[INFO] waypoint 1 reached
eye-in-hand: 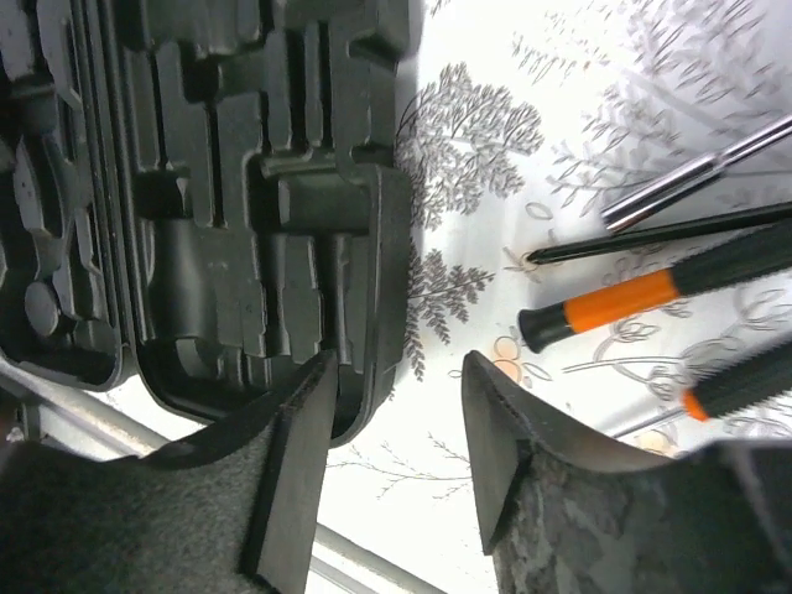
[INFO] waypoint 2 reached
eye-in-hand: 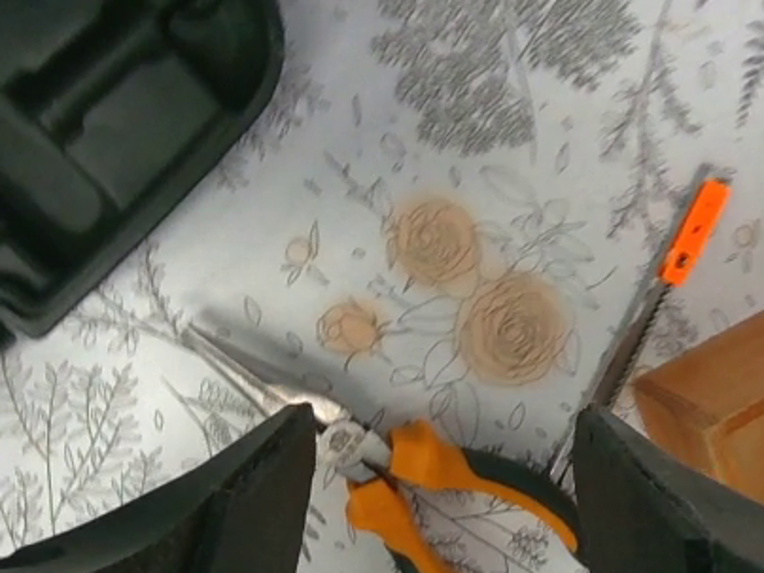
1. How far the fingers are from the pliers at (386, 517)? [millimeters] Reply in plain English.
approx 97 millimetres
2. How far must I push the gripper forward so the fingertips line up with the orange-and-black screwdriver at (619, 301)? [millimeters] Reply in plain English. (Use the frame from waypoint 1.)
Estimated 13 millimetres.
